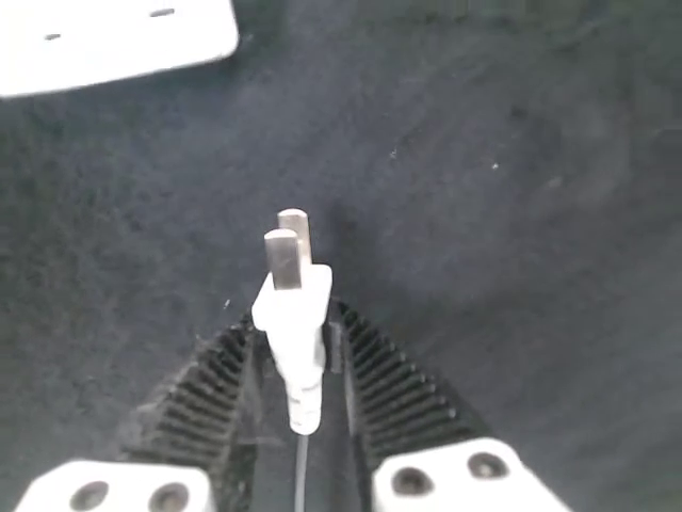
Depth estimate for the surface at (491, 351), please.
approx. 14.0 cm
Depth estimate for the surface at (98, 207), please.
approx. 12.1 cm
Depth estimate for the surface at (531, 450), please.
approx. 15.5 cm
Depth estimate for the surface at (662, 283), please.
approx. 13.2 cm
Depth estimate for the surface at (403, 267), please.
approx. 12.9 cm
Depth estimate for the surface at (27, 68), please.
approx. 9.9 cm
